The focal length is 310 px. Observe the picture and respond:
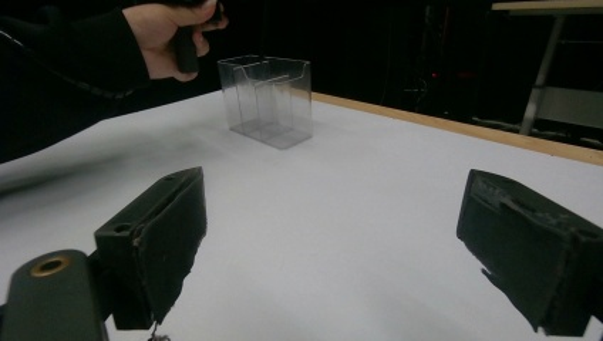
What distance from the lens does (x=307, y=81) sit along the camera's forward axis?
1.269 ft

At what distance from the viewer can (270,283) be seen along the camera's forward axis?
21.4cm

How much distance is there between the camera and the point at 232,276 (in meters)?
0.222

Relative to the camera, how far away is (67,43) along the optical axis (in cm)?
29.0

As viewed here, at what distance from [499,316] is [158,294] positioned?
0.641ft

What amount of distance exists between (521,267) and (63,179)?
0.445 metres

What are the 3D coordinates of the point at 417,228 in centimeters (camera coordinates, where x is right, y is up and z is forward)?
(9.6, -4.8, 25.5)

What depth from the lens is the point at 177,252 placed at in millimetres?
78

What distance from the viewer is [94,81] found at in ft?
1.023

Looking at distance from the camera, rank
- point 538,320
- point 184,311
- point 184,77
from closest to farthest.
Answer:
point 538,320 → point 184,311 → point 184,77

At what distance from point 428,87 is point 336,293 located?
2079 mm

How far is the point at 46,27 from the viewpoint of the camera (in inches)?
11.10

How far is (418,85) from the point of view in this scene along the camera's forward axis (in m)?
1.996

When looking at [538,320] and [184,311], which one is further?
[184,311]

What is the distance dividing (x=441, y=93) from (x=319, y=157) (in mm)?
1989

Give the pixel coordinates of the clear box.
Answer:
(268, 100)

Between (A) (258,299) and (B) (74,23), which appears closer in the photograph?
(A) (258,299)

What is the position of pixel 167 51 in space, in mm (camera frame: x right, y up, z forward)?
(-158, 140, 364)
